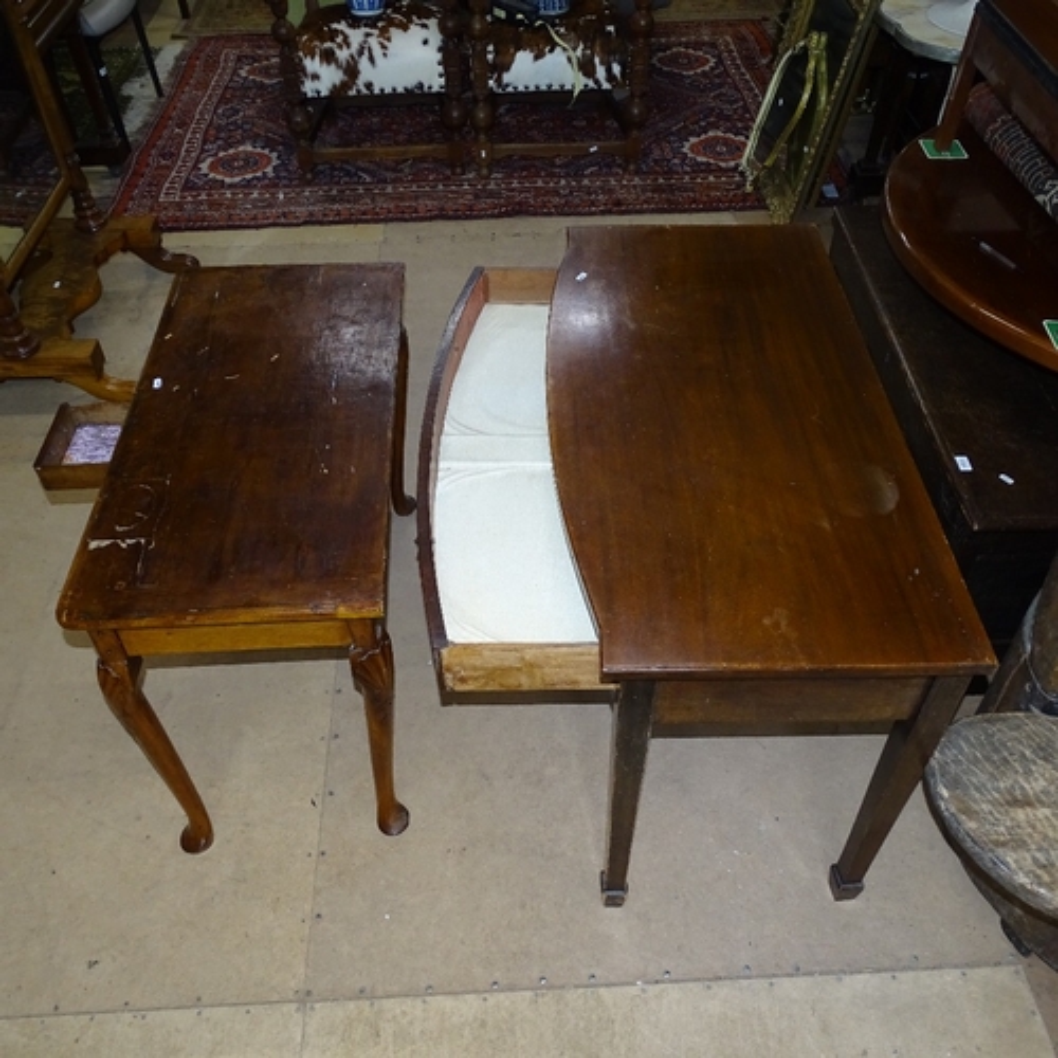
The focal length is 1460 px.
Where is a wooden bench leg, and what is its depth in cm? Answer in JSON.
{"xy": [149, 735], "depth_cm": 252.6}
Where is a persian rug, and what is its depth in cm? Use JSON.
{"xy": [267, 180], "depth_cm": 484.5}
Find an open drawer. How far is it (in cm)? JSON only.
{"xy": [498, 502], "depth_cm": 265.9}
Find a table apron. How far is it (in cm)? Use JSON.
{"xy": [788, 701], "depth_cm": 228.0}
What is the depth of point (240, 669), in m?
3.099
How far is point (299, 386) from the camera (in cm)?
271.7
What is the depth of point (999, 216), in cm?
283.1
